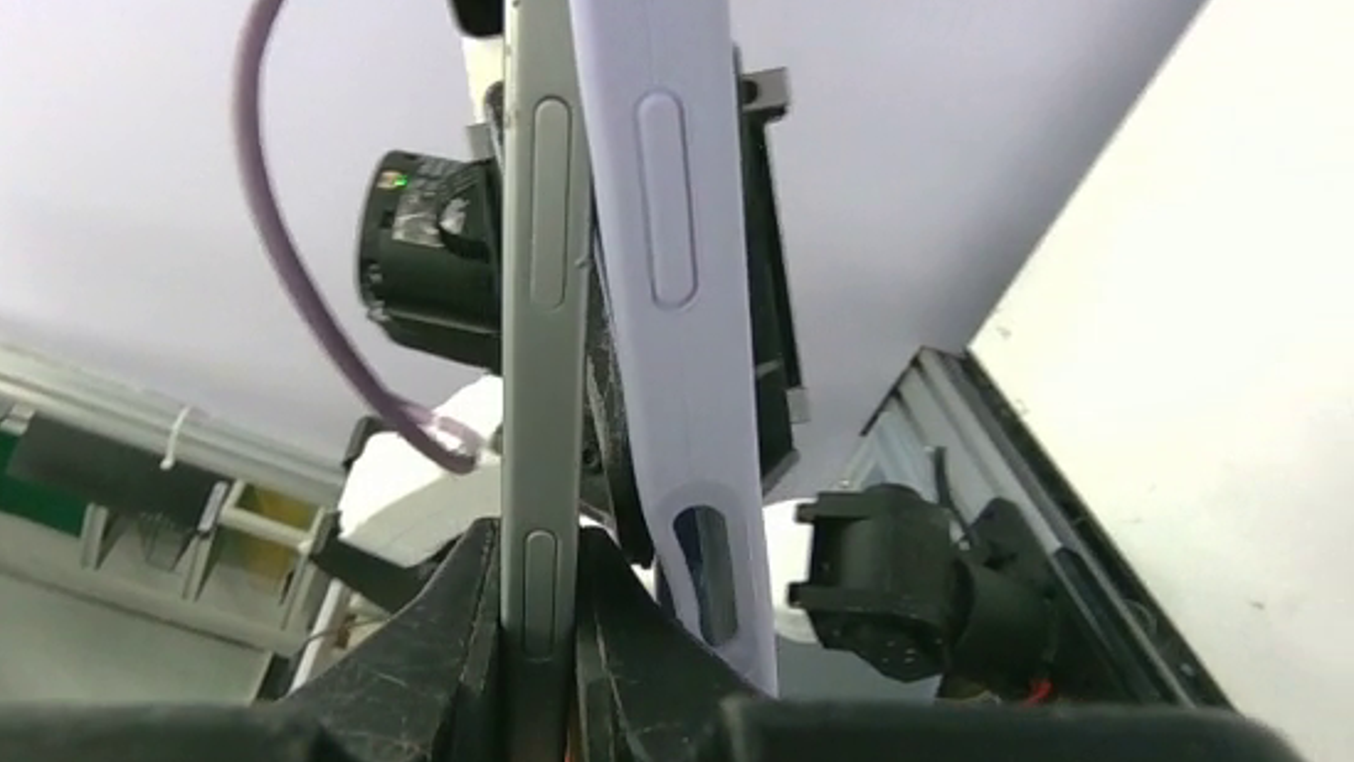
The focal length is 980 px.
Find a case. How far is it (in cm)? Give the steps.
Location: (669, 200)
Endpoints: (602, 267), (745, 256)
Span in the image = sqrt((745 - 602)^2 + (267 - 256)^2) = 143 px
Physical span: about 1.3 cm
Distance = focal length * physical span / span in the image = 980 * 1.3 / 143 = 8.9 cm
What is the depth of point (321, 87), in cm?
66.7
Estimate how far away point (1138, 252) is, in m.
0.570
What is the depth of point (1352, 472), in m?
0.401
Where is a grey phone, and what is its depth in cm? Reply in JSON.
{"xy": [536, 324], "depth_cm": 9.6}
